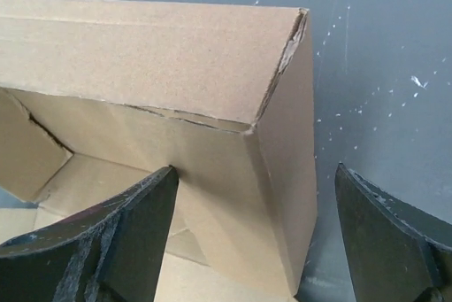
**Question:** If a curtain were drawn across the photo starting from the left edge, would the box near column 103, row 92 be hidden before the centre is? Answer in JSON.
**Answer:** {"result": "yes"}

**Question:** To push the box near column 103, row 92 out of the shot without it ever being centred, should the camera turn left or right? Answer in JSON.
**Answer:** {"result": "right"}

